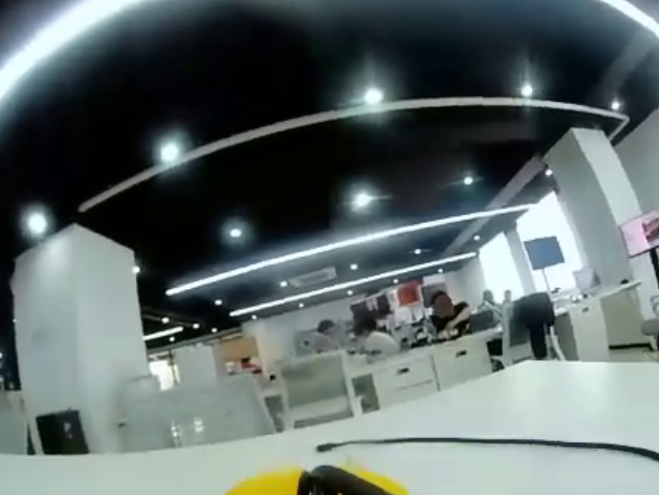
Q: Which is closest to the camera between the surface at (531,150) and the surface at (433,129)?
A) the surface at (433,129)
B) the surface at (531,150)
A: A)
Q: Which is closest to the camera between the surface at (373,441) and the surface at (338,302)?
A) the surface at (373,441)
B) the surface at (338,302)
A: A)
Q: Which is closest to the camera between the surface at (498,206) and the surface at (503,146)?
A) the surface at (503,146)
B) the surface at (498,206)
A: A)
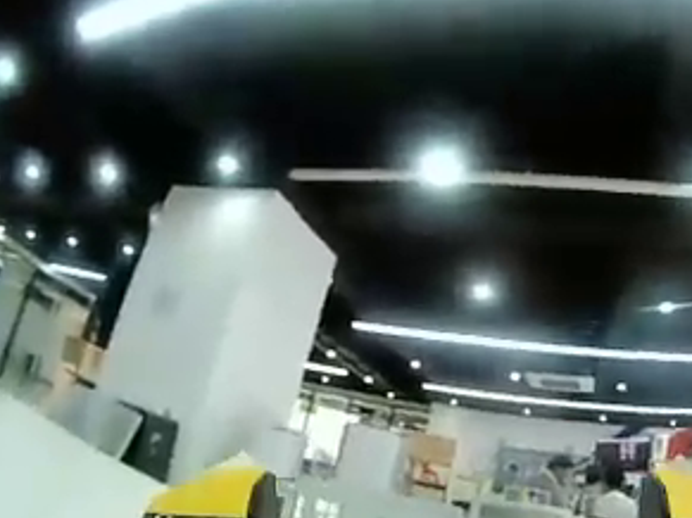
Q: Which is closest to the camera between the surface at (334,5) and the white pillar at (222,331)?
A) the surface at (334,5)
B) the white pillar at (222,331)
A: A)
Q: Which is closest to the camera between the surface at (55,481) and the surface at (279,60)?
A) the surface at (279,60)
B) the surface at (55,481)
A: B)
Q: Which is closest to the camera between the surface at (227,272) and the surface at (298,32)?
A) the surface at (298,32)
B) the surface at (227,272)
A: A)
